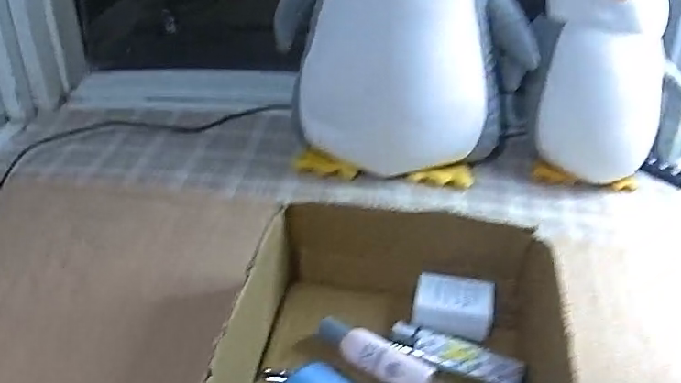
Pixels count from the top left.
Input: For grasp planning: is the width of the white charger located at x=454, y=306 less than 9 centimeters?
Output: yes
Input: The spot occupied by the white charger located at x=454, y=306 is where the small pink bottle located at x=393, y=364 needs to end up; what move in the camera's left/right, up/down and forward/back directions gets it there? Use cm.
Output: 4.0 to the right, then 3.0 up, then 2.3 forward
